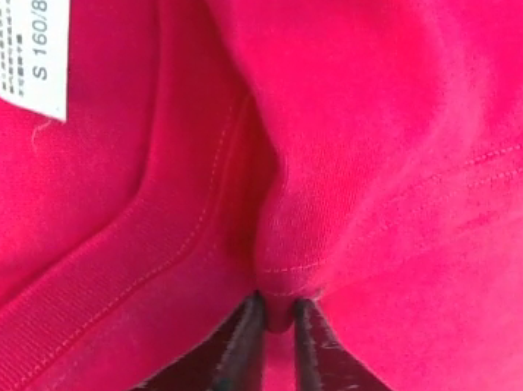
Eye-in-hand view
Quick one: fingertip distance to the t-shirt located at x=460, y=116?
A. 6.9 cm B. 4.3 cm
Answer: A
